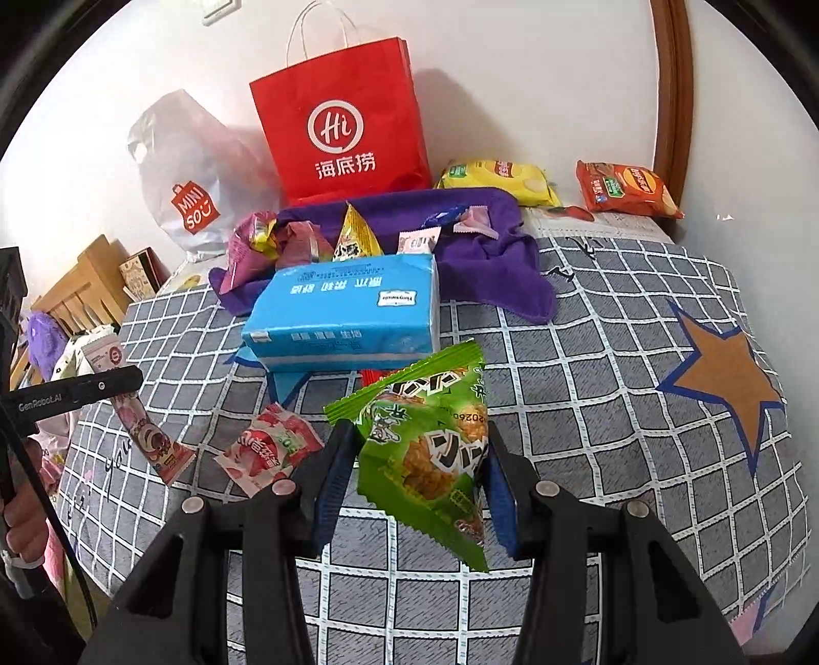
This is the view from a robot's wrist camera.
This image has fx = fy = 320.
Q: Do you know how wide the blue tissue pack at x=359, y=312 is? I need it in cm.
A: 9.1 centimeters
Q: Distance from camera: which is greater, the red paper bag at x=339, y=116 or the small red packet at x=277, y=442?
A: the red paper bag
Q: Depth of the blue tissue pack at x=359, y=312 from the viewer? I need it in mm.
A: 218 millimeters
